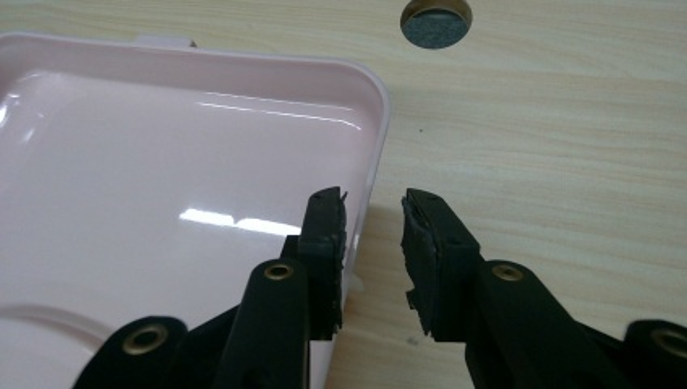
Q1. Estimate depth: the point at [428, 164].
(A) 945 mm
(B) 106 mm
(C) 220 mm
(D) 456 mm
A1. (C)

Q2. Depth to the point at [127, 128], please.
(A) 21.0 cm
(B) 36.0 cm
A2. (A)

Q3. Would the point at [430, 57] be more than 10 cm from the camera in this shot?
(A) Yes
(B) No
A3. (A)

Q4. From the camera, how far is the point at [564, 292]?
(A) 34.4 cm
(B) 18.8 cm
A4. (B)

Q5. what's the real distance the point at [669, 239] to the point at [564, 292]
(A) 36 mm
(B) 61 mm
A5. (B)

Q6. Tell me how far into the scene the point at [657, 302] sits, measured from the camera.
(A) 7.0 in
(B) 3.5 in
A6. (A)

